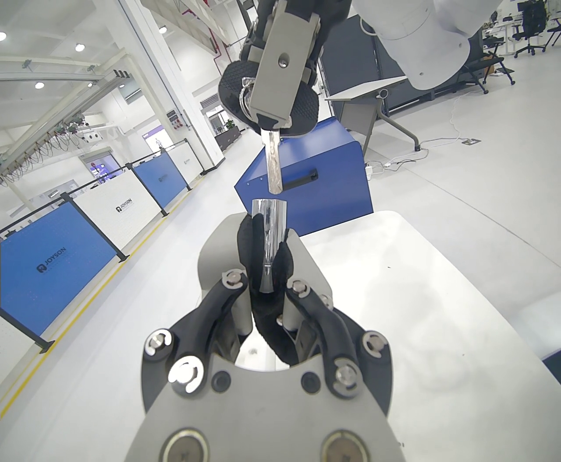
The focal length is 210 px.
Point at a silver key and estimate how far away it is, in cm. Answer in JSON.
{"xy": [274, 167], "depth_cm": 12.3}
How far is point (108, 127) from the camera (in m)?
5.552
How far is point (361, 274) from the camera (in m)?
0.472
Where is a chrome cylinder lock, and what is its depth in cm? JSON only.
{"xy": [267, 218], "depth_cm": 11.3}
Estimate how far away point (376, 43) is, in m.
2.988
